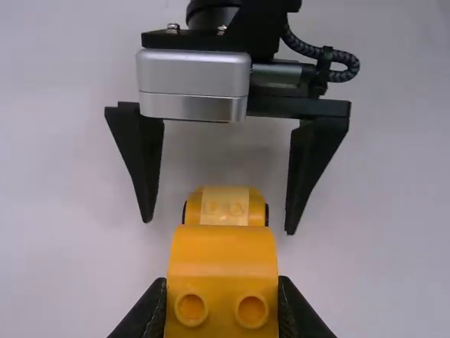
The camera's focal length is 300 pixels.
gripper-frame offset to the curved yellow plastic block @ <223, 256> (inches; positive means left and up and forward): [-0.1, +0.6, +0.0]
